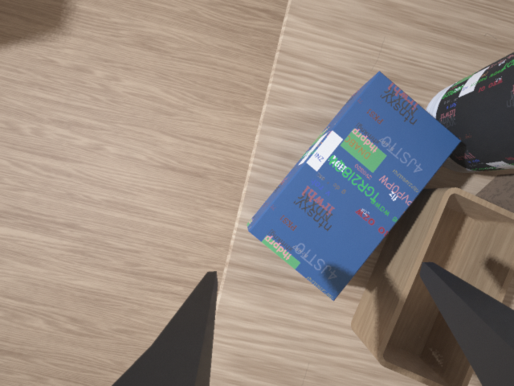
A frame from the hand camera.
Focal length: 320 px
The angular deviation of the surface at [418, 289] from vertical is 90 degrees.
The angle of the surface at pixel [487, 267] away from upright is 0 degrees.
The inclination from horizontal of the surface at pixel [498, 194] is 90 degrees.
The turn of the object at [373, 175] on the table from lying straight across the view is 51 degrees.
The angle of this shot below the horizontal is 87 degrees.
